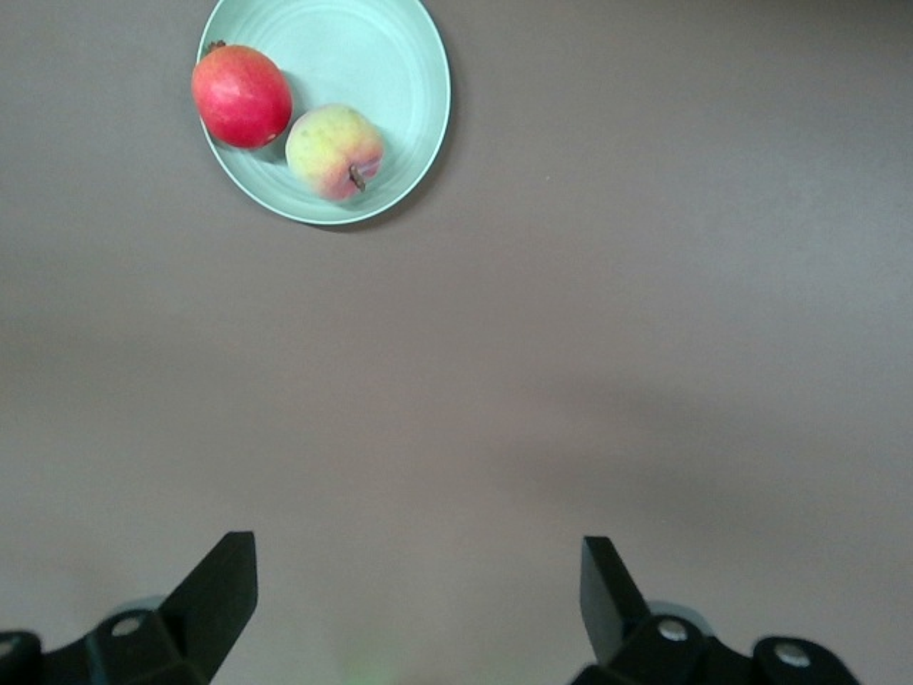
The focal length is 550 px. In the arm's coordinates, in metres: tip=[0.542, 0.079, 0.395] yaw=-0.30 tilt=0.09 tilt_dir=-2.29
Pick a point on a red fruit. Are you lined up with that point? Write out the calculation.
Red fruit: pixel (243, 93)
Going straight down, the gripper lands at: (459, 327)
Error right in the image ≈ -0.172 m
Error up in the image ≈ 0.206 m
Image right, in the arm's axes = (cos(yaw), sin(yaw)) = (cos(-0.30), sin(-0.30)) = (0.955, -0.296)
Image up, in the arm's axes = (-sin(yaw), cos(yaw)) = (0.296, 0.955)
Move = error right × image right + error up × image up = -0.172 × (0.955, -0.296) + 0.206 × (0.296, 0.955) = (-0.103, 0.248) m
New position = tip + move = (0.542, 0.079) + (-0.103, 0.248) = (0.439, 0.327) m
Length of the move = √((-0.103)² + 0.248²) = 0.269 m
Lined up (within 0.02 m)? 0.269 ≥ 0.02, so no
